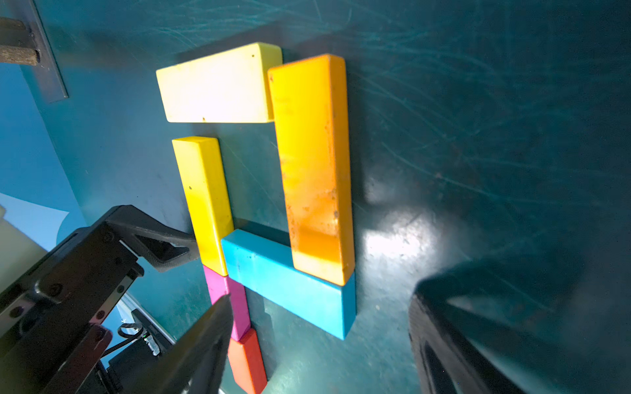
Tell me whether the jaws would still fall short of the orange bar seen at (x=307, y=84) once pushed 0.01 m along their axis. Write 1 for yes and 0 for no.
1
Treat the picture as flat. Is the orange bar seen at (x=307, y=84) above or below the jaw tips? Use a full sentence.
The orange bar seen at (x=307, y=84) appears above the jaw tips in the picture.
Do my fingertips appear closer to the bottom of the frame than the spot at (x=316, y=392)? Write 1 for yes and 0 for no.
0.
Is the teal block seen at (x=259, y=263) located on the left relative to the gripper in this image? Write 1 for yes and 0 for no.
1
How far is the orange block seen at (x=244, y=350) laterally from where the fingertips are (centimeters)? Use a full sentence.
The side-to-side move that centers the gripper on the orange block seen at (x=244, y=350) is 5.8 cm to the left.
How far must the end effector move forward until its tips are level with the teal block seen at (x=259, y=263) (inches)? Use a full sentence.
Depth-wise, along the approach, the teal block seen at (x=259, y=263) lies in front of the fingers by 1.4 in.
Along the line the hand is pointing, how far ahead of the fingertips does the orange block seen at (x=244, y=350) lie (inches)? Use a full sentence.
The along-axis distance from the fingertips to the orange block seen at (x=244, y=350) works out to 1.7 in.
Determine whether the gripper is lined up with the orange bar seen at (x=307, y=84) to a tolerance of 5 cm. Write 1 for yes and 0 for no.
0
